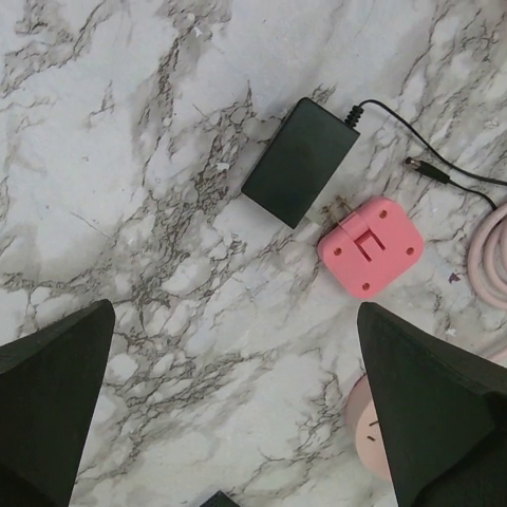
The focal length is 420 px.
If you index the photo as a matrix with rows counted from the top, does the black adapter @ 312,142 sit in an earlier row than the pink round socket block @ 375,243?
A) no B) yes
B
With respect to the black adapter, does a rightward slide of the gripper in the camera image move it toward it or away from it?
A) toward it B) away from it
A
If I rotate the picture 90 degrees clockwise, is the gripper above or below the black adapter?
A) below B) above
B
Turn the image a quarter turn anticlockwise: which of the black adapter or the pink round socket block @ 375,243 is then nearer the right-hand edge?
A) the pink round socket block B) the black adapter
A
